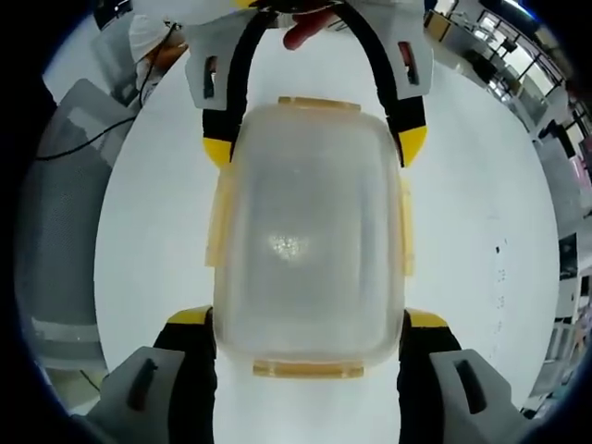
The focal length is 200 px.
est. distance the surface at <267, 58> to the surface at <197, 174> (mm):
239
the surface at <337, 376> depth estimate (mm):
92
depth at the surface at <197, 174> (mm):
183
farther from lens, the surface at <267, 58> or the surface at <265, 153>:
surface at <267, 58>
